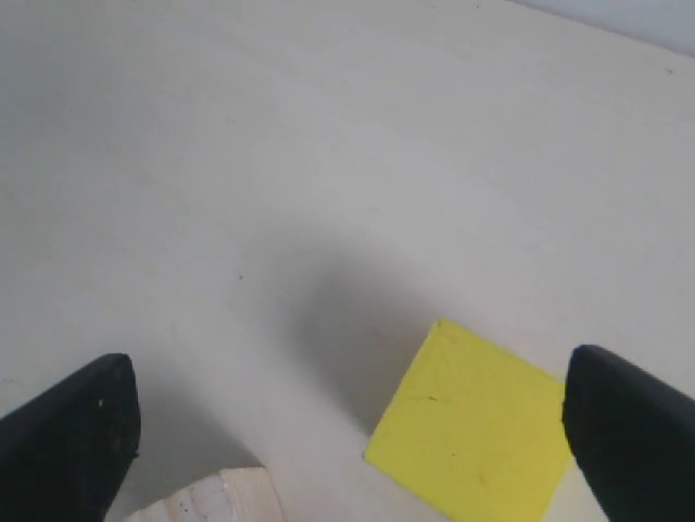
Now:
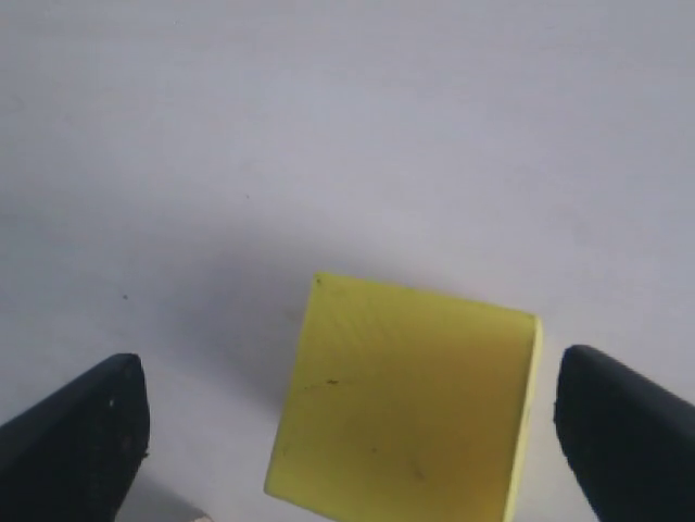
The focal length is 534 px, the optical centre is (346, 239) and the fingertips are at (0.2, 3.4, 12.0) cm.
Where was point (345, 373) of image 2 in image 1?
[444, 395]
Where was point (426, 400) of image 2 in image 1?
[499, 430]
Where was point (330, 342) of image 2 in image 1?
[438, 371]
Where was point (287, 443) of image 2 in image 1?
[387, 431]
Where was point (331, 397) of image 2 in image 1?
[429, 409]
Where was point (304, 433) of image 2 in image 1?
[402, 428]
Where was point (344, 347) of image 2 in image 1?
[447, 377]
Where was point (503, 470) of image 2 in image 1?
[545, 490]
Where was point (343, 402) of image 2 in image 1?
[437, 415]
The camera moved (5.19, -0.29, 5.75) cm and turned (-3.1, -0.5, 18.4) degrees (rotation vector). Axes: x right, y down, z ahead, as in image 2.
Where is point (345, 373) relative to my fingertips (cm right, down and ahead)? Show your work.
Same point in image 1: (444, 395)
Lens distortion: small
Without the rotation = (444, 395) rotated by (3.1, 0.5, -18.4) degrees = (487, 326)
Parallax in x = 487 − 345 = 142 px
Pixels from centre = 487 − 346 = 141 px
Depth = (focal length × move right − pixels from centre × move ahead) / parallax = (534 × 5.19 − 141 × 5.75) / 142 = (2771.46 − 810.75) / 142 = 1960.71 / 142 = 13.8 cm
Right of the camera = (x − centre x) × depth / focal length = (345 − 346) × 13.8 / 534 = 0.0 cm
Down from the camera = (y − centre y) × depth / focal length = (373 − 239) × 13.8 / 534 = 3.5 cm
Offset = (right, down, depth) − fingertips = (0.0, 3.5, 13.8) − (0.2, 3.4, 12.0) = (-0.2, 0.1, 1.8) cm
Between the fingers? no
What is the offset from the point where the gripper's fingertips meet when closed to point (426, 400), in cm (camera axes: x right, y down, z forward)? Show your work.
Same point in image 1: (499, 430)
Lens distortion: small
Without the rotation = (499, 430) rotated by (3.1, 0.5, -18.4) degrees = (549, 341)
Parallax in x = 549 − 426 = 123 px
Pixels from centre = 549 − 346 = 203 px
Depth = (focal length × move right − pixels from centre × move ahead) / parallax = (534 × 5.19 − 203 × 5.75) / 123 = (2771.46 − 1167.25) / 123 = 1604.21 / 123 = 13.0 cm
Right of the camera = (x − centre x) × depth / focal length = (426 − 346) × 13.0 / 534 = 1.9 cm
Down from the camera = (y − centre y) × depth / focal length = (400 − 239) × 13.0 / 534 = 3.9 cm
Offset = (right, down, depth) − fingertips = (1.9, 3.9, 13.0) − (0.2, 3.4, 12.0) = (1.7, 0.5, 1.0) cm
Between the fingers? maybe
